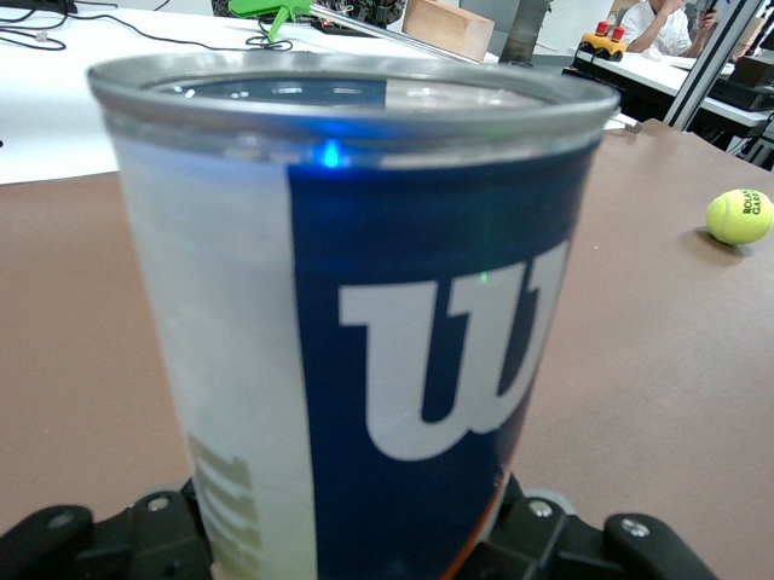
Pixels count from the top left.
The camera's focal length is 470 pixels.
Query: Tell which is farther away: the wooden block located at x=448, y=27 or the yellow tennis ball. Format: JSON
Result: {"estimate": "wooden block"}
